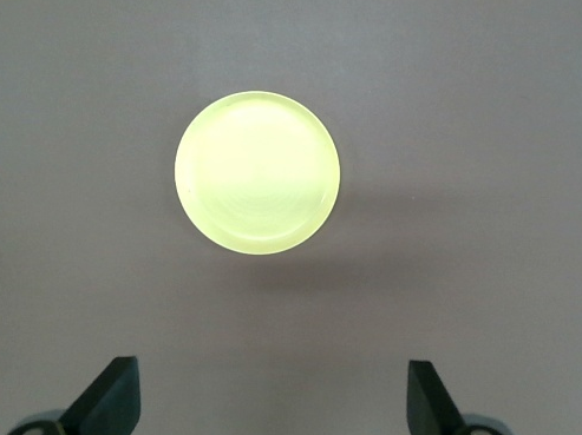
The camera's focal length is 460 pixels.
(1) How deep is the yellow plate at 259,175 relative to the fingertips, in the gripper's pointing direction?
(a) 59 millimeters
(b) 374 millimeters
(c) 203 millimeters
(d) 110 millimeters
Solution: b
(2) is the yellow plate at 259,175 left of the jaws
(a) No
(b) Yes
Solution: b
